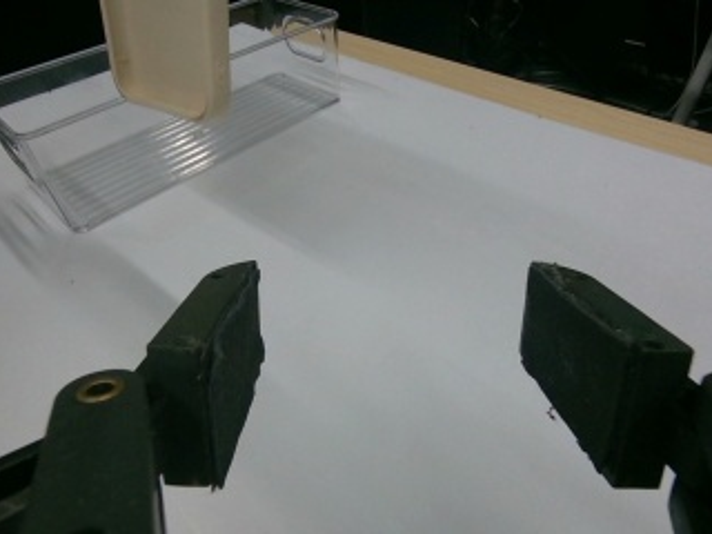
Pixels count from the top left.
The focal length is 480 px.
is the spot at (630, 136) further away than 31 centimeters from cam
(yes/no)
yes
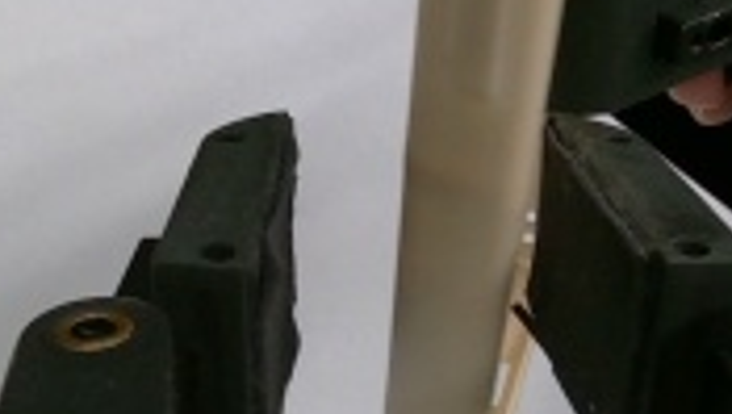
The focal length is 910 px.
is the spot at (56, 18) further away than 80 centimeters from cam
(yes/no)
no
